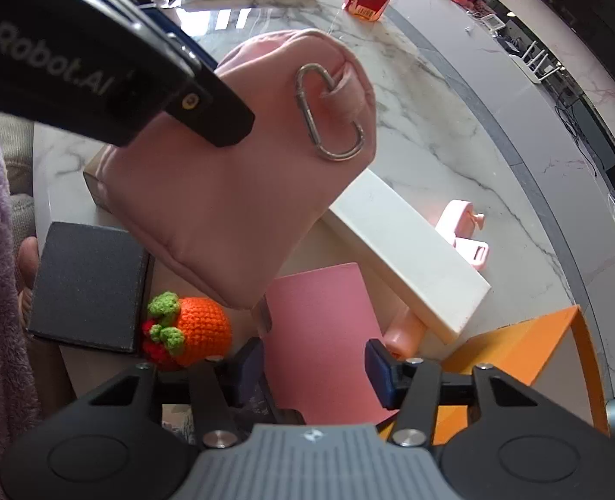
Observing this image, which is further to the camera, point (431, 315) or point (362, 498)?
point (431, 315)

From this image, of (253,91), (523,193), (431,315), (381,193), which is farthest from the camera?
(523,193)

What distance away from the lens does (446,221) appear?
27.1 centimetres

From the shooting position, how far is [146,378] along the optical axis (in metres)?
0.075

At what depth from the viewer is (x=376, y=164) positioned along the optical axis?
1.023ft

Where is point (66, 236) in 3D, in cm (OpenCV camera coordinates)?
(-14.7, -1.0, 15.7)

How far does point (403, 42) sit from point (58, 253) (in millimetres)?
587

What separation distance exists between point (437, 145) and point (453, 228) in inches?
6.25

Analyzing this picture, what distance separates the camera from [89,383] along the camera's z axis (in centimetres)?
16.0

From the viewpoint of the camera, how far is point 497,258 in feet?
1.081

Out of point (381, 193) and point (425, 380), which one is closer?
point (425, 380)

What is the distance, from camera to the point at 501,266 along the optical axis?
327 mm

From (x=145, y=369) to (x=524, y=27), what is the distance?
6.970 feet

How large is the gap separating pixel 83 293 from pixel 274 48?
0.521 feet

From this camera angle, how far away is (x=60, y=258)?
15.1 cm

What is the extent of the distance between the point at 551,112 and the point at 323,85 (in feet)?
5.337

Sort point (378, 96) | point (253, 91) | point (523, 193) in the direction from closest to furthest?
point (253, 91)
point (378, 96)
point (523, 193)

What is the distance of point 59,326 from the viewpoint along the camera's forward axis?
13.8 cm

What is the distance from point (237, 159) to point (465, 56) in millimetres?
1861

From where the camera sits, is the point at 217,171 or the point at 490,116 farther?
the point at 490,116

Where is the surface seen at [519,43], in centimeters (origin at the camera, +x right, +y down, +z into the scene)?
(116.0, -117.4, 123.1)

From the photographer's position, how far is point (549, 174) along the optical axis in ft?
4.024

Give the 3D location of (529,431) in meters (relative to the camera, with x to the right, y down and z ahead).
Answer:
(0.047, 0.038, 0.048)
